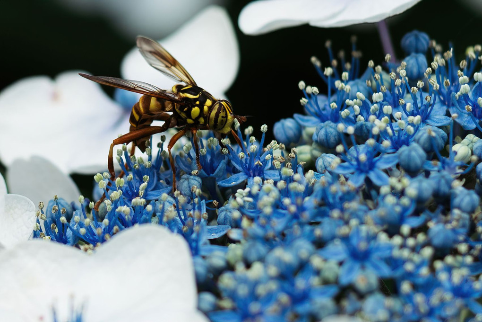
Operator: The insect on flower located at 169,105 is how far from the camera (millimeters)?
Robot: It's about 115 mm away.
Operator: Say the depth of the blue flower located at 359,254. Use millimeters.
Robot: About 87 mm from the camera.
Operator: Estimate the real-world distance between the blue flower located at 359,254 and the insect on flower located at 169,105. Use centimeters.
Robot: approx 3.6 cm
